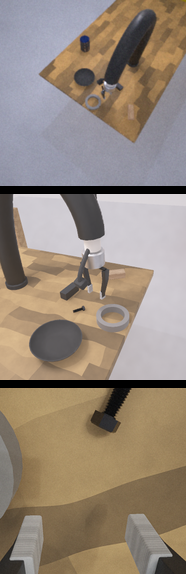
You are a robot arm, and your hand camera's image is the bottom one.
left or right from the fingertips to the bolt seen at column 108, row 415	Right.
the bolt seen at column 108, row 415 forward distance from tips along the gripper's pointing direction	1 inch.
